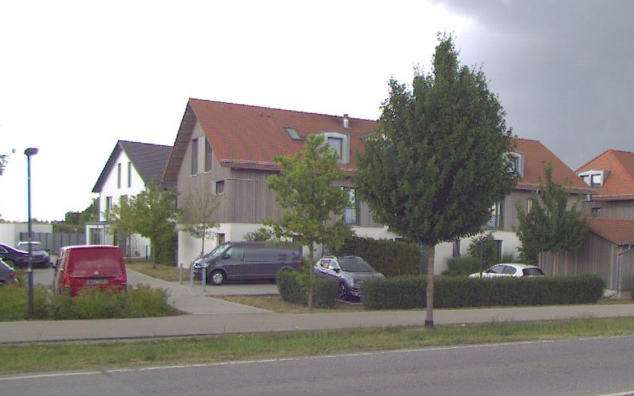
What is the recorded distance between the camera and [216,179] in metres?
39.3

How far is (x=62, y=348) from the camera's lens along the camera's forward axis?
37.7 feet

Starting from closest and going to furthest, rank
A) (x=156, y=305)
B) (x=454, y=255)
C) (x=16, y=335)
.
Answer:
(x=16, y=335), (x=156, y=305), (x=454, y=255)

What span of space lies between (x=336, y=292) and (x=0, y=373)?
64.2 feet

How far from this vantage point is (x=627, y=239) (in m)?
30.7

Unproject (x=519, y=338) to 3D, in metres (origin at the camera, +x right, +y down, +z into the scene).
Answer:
(3.47, 2.30, 11.25)

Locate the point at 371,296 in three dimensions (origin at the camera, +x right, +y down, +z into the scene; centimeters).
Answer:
(183, 319, 2240)

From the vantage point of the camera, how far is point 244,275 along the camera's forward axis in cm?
3289

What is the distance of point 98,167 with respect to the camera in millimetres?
64537

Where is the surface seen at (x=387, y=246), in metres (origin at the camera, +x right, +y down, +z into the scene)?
(4.02, 2.66, 37.97)

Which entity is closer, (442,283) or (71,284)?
(71,284)

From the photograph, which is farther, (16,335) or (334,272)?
(334,272)

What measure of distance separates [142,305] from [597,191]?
45493 millimetres

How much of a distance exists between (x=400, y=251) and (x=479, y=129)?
23311 millimetres

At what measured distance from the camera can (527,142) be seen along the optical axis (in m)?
52.3

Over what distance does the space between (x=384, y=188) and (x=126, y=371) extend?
946cm

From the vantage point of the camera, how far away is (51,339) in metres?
13.4

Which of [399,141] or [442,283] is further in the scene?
[442,283]

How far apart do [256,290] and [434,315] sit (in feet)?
34.2

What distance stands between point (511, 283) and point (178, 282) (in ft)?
44.9

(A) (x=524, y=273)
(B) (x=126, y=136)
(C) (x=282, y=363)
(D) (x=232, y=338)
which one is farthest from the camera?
(B) (x=126, y=136)

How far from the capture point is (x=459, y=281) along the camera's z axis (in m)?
24.0

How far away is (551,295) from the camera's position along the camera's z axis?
2641 centimetres
